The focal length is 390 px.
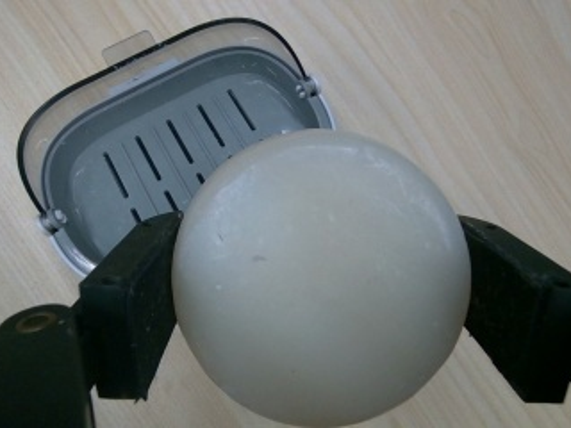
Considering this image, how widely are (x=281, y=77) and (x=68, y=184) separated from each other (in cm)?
10.6

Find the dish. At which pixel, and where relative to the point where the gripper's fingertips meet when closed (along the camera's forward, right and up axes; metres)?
(150, 141), offset (0.062, -0.068, 0.039)

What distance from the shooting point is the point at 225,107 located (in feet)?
0.586

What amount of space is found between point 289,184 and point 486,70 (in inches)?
8.59

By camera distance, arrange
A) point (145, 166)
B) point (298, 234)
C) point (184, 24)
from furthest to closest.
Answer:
point (184, 24)
point (145, 166)
point (298, 234)

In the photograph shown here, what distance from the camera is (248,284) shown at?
0.076m

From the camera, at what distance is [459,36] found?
0.776 feet

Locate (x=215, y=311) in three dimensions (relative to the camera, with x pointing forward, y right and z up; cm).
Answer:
(7.8, -1.4, -2.0)

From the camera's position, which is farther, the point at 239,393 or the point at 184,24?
the point at 184,24

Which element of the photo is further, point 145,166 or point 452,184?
point 452,184

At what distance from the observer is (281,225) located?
7.5cm

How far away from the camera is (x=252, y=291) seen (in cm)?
7.6

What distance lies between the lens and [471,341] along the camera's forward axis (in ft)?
0.739

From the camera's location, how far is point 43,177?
0.524 feet

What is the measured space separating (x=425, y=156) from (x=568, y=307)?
17.3cm

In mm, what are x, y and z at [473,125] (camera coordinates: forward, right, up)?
(234, 113, 53)

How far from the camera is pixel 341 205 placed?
76 mm

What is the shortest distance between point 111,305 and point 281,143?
4.4 cm
